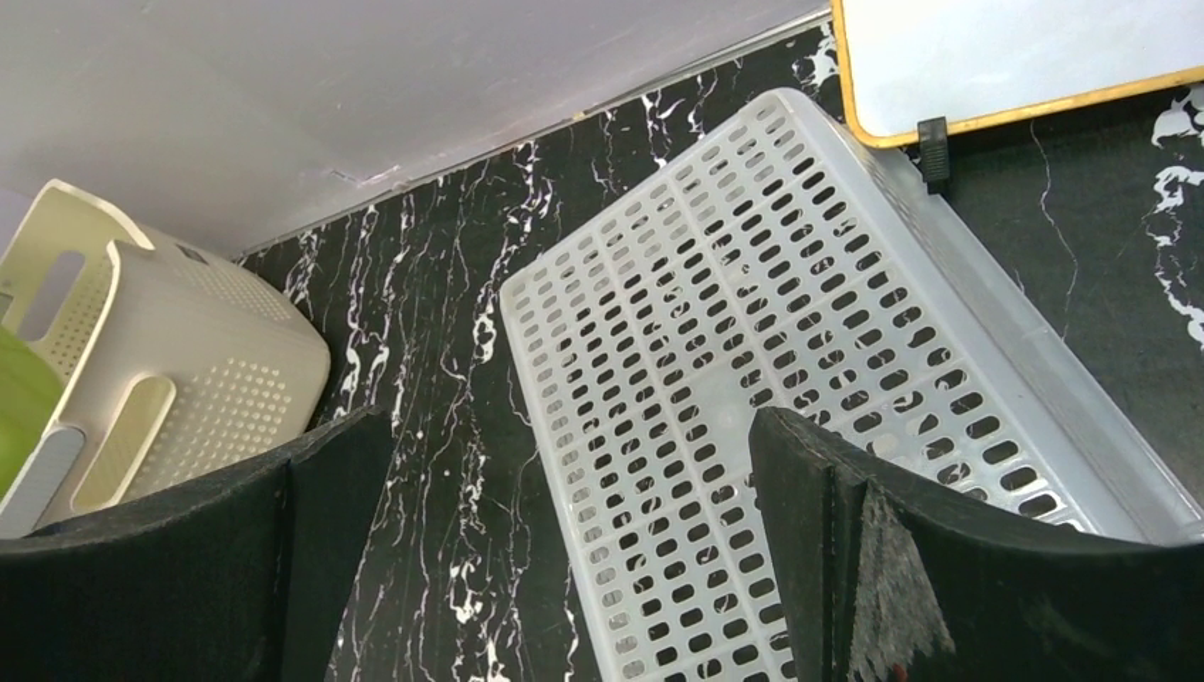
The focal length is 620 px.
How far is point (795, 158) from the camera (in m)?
0.28
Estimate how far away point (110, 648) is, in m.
0.06
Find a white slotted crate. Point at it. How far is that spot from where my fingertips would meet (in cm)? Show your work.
Where the fingertips would meet: pixel (568, 418), depth ~ 14.9 cm
White slotted crate: pixel (775, 283), depth ~ 26.4 cm
Forward = object depth - fingertip depth = 26.4 - 14.9 = 11.5 cm
Right of the fingertips ~ 8.2 cm
Down from the fingertips ~ -4.4 cm
Distance = sqrt(forward**2 + right**2 + down**2) = sqrt(11.5**2 + 8.2**2 + (-4.4)**2) = 14.8 cm
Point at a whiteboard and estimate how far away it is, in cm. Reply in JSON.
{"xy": [984, 63], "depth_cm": 29.9}
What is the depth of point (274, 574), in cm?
9.4
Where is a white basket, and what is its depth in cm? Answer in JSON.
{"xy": [186, 354], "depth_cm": 50.0}
